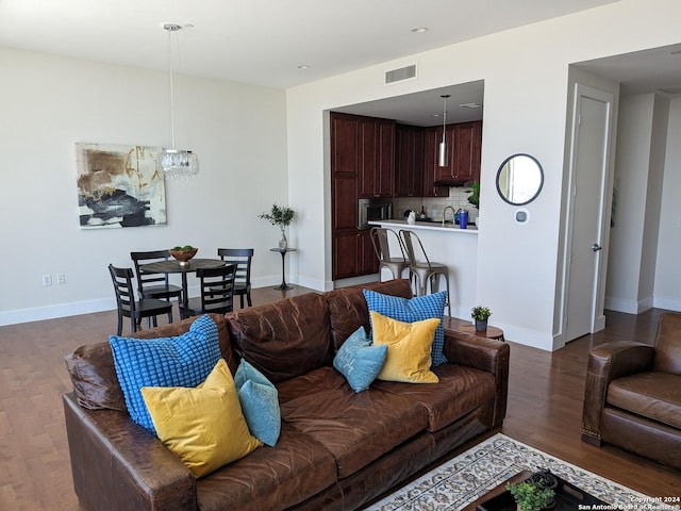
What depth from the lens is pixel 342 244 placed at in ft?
23.8

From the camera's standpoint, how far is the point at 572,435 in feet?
9.61

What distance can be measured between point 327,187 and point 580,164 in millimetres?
3446

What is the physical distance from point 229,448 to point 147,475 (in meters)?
0.35

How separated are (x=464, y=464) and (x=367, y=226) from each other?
16.9 feet

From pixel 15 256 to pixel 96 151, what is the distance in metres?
1.45

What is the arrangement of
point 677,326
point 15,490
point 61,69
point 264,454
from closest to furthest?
point 264,454 → point 15,490 → point 677,326 → point 61,69

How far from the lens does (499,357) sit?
2840 mm

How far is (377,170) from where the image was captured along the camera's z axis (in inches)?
298

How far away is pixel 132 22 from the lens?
14.0 feet

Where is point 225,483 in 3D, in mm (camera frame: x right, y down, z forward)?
(-422, 835, 1753)

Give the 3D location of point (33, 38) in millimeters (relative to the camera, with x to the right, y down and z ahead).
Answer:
(-3015, -2127, 4707)

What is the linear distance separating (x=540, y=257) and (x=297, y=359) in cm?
276

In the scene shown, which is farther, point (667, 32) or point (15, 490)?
point (667, 32)

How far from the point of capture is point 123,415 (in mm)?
1957

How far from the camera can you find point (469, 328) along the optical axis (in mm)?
3752

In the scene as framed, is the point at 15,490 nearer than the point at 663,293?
Yes

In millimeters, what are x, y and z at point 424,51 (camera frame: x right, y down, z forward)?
(900, -2195, 5164)

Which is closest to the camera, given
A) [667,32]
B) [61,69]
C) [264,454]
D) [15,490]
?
[264,454]

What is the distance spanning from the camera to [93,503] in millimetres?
1990

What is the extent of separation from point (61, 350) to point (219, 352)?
9.98 feet

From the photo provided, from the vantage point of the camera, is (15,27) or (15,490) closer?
(15,490)

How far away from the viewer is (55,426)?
306 centimetres
